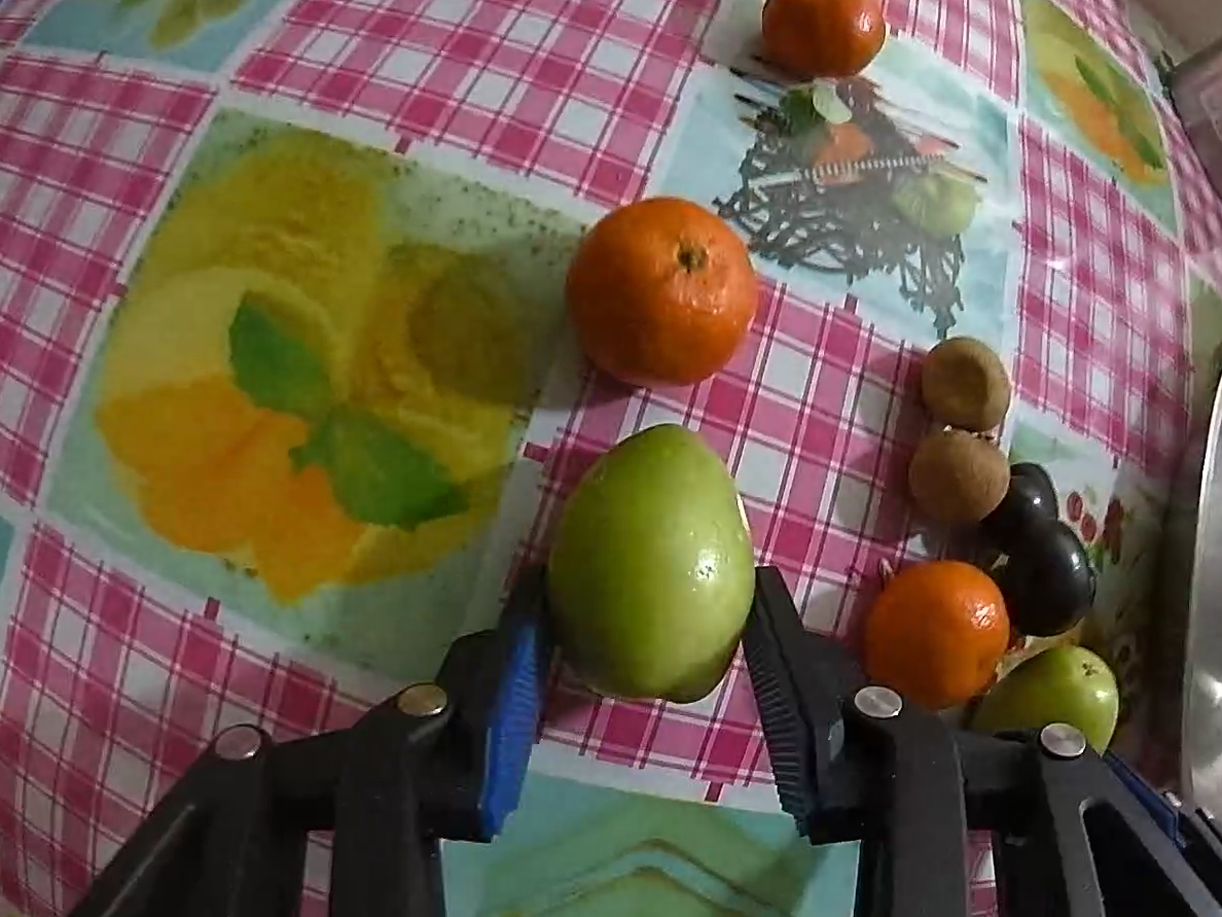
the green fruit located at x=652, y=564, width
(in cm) 3.5 cm
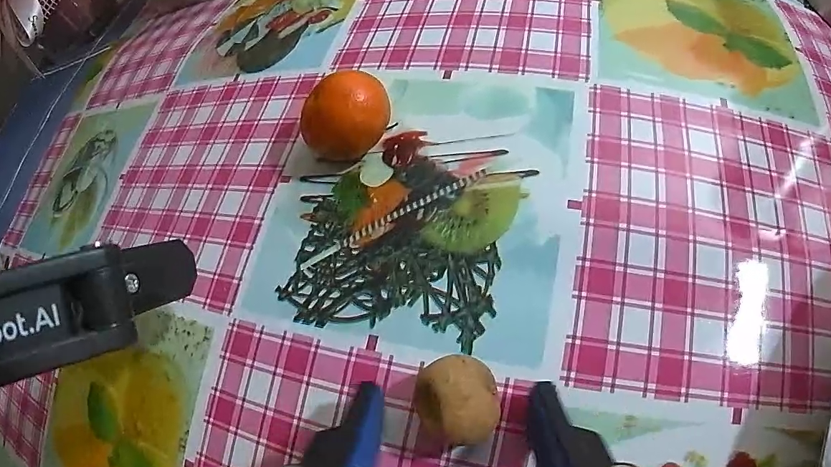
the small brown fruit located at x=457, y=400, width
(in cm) 2.4 cm
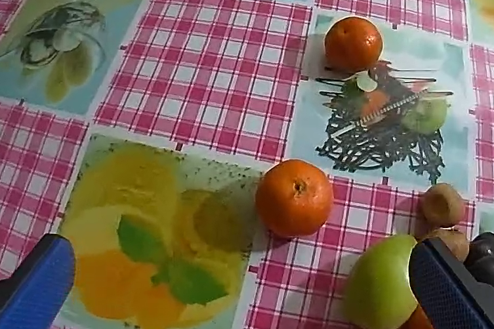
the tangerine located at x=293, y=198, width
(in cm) 4.0 cm
